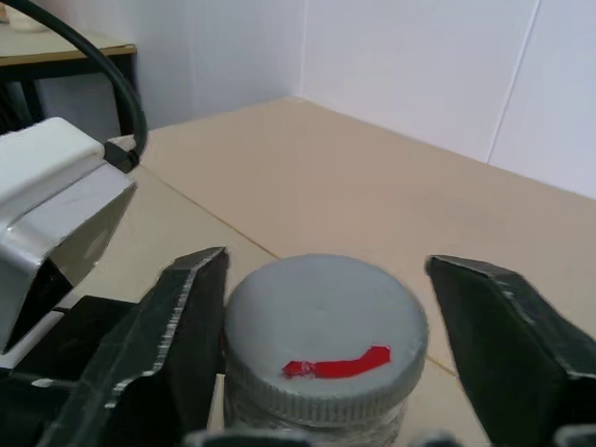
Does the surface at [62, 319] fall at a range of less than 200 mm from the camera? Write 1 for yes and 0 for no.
1
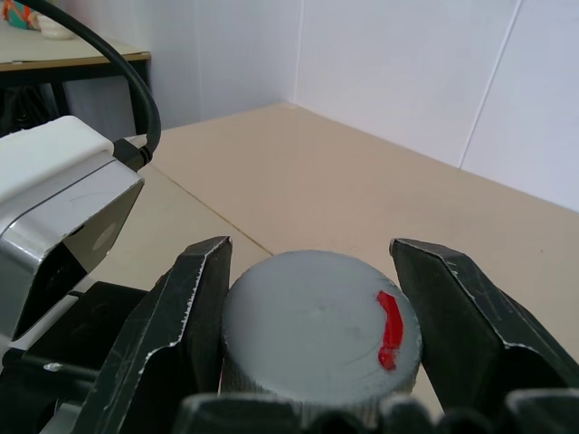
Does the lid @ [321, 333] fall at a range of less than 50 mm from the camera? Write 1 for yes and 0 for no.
0
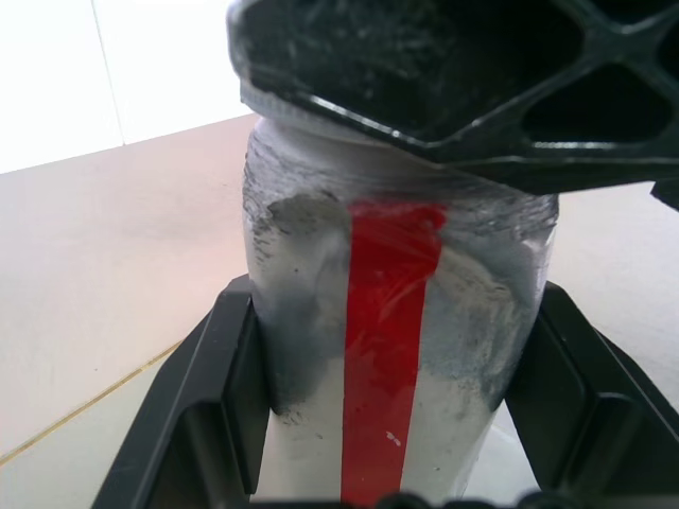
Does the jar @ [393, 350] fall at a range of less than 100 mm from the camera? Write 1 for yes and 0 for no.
1
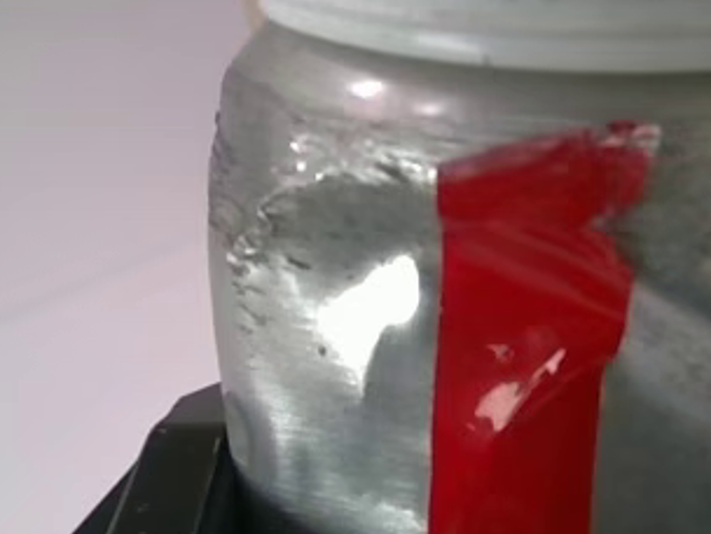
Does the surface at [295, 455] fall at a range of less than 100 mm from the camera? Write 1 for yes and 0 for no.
1
